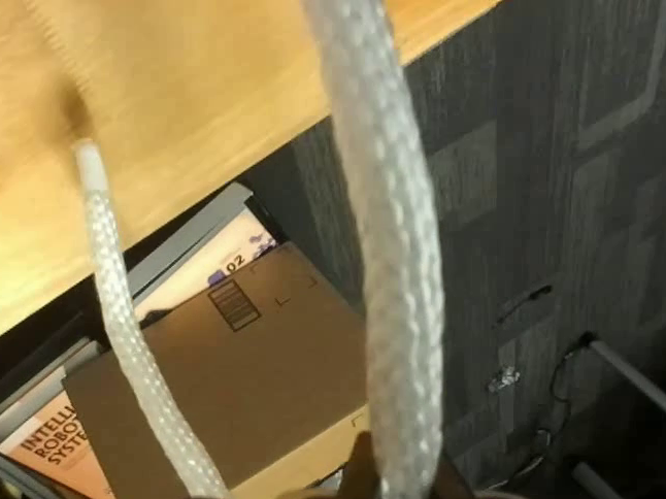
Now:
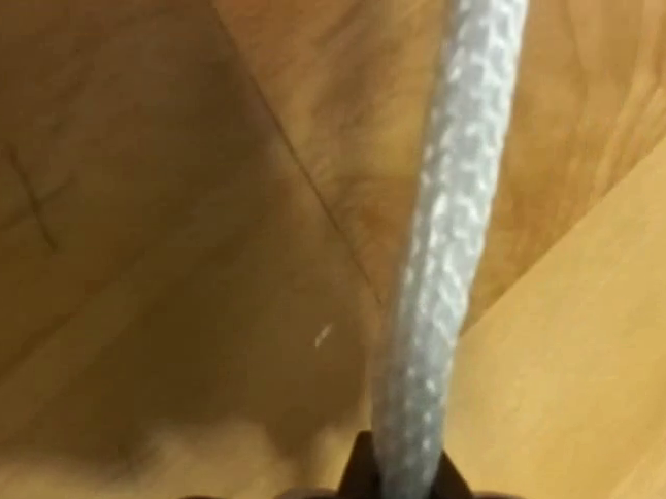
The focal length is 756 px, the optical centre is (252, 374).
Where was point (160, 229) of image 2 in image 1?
out of view
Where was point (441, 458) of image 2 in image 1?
on the gripper
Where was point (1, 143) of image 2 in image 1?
out of view
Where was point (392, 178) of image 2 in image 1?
out of view
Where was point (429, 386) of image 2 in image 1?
moved
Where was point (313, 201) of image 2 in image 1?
out of view
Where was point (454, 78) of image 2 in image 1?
out of view
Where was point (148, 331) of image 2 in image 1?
out of view
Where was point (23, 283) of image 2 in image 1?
out of view
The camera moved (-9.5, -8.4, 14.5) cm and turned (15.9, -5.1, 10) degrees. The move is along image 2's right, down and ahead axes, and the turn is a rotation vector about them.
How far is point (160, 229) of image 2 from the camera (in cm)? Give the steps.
Same point in image 1: out of view, so can't triangulate
Depth ≈ 15.0 cm
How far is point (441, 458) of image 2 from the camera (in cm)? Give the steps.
Same point in image 1: it moves with the camera, so can't triangulate
Depth ≈ 15.2 cm
